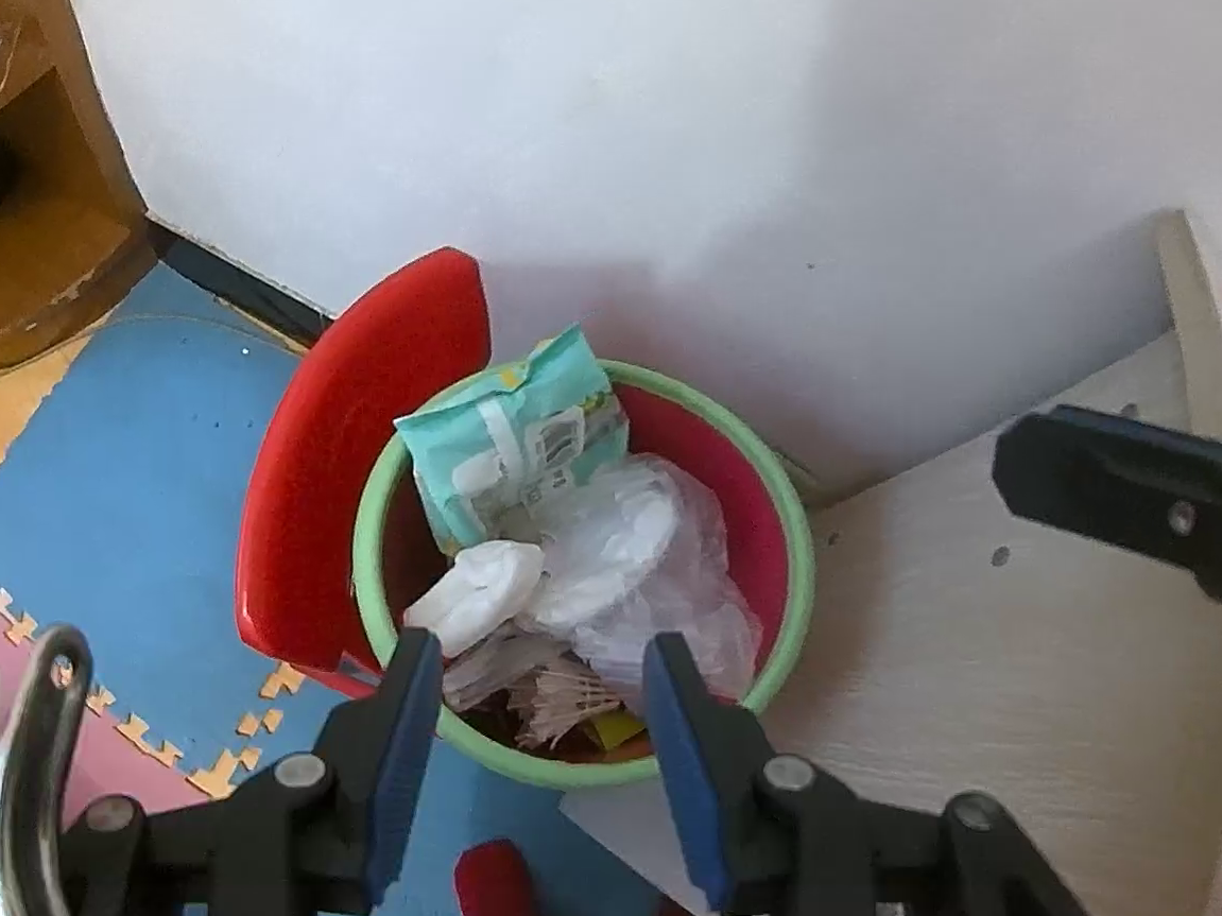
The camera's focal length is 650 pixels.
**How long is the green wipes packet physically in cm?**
around 11.9 cm

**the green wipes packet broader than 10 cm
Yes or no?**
no

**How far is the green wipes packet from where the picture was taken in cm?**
around 34.2 cm

